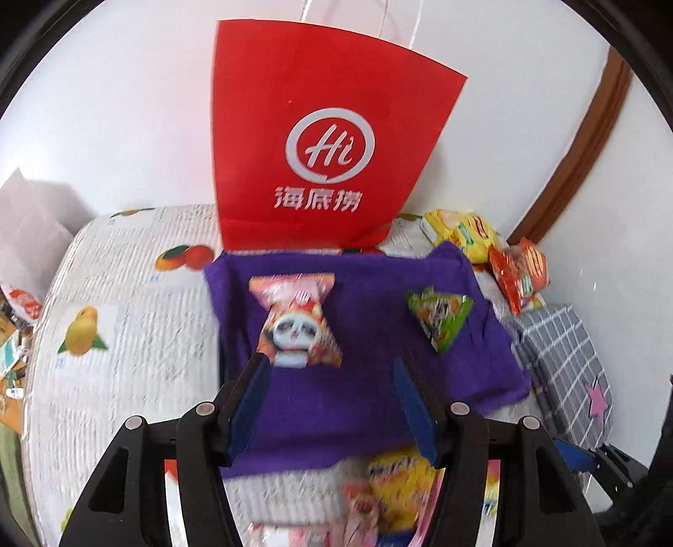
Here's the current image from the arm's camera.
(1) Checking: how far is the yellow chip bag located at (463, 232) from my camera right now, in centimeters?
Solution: approx. 37.5 cm
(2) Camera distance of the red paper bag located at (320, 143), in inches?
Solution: approx. 8.3 in
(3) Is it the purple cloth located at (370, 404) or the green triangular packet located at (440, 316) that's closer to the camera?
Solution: the purple cloth
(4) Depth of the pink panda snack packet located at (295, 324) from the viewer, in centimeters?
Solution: approx. 21.7 cm
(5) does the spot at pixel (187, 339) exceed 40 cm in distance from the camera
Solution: no
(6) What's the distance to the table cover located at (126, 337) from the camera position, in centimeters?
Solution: approx. 20.9 cm
